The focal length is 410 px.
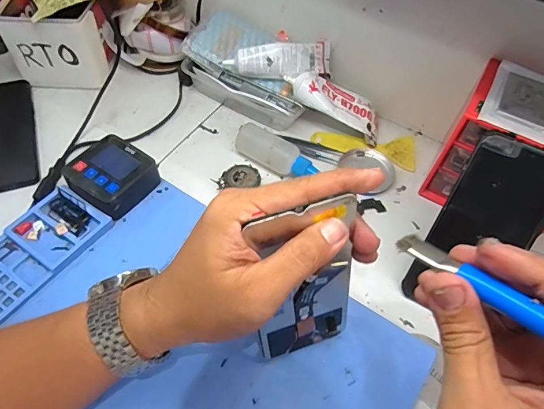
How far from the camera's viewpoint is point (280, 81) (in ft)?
1.65

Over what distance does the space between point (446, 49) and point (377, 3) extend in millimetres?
90

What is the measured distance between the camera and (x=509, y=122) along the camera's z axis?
0.36 metres

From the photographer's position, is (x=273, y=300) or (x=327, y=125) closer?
(x=273, y=300)

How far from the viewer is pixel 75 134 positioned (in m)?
0.47

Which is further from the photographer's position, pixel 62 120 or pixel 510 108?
pixel 62 120

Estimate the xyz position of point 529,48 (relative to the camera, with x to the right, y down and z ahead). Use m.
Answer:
(0.247, -0.150, 0.395)

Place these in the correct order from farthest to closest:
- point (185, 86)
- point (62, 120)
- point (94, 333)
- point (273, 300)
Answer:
point (185, 86) > point (62, 120) > point (94, 333) > point (273, 300)

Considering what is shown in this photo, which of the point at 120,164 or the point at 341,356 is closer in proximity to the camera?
the point at 341,356

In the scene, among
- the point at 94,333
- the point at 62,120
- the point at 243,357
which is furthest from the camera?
the point at 62,120

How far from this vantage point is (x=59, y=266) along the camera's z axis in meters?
0.37

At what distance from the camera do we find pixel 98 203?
15.14 inches

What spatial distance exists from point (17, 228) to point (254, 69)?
30.1 cm

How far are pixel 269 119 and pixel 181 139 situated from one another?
11.3 cm

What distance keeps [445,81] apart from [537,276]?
1.148ft

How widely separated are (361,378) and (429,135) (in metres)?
0.32

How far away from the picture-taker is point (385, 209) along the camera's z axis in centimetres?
44.8

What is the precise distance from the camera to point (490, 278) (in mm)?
188

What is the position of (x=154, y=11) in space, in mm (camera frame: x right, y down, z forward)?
(-148, -243, 518)

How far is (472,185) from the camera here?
35.9 cm

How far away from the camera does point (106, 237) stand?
395 mm

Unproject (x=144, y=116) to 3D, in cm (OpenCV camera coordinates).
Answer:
(-15.6, -10.7, 50.2)

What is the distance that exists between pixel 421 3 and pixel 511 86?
0.12m
